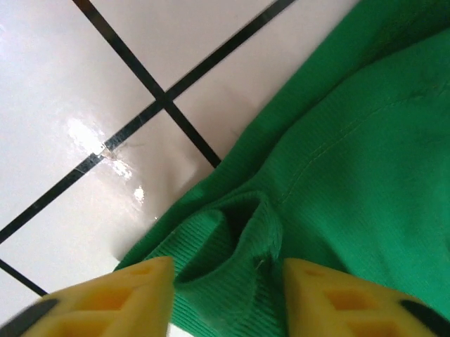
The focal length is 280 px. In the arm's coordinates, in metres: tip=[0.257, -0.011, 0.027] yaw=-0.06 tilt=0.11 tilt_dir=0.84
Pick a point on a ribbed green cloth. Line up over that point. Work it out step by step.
Ribbed green cloth: at (333, 180)
Going straight down, the gripper lands at: (227, 271)
Gap right in the image ~ 0.037 m
Gap up in the image ~ 0.027 m
Image right, in the arm's axes = (cos(yaw), sin(yaw)) = (cos(-0.06), sin(-0.06)) = (0.998, -0.060)
Image up, in the arm's axes = (-sin(yaw), cos(yaw)) = (0.060, 0.998)
Move = gap right * image right + gap up * image up = 0.037 * (0.998, -0.060) + 0.027 * (0.060, 0.998) = (0.039, 0.025) m
Target = tip + move = (0.257, -0.011) + (0.039, 0.025) = (0.296, 0.014) m
Length of the move = sqrt(0.039**2 + 0.025**2) = 0.046 m
Lined up before moving (within 0.02 m)? 0.046 >= 0.02, so no
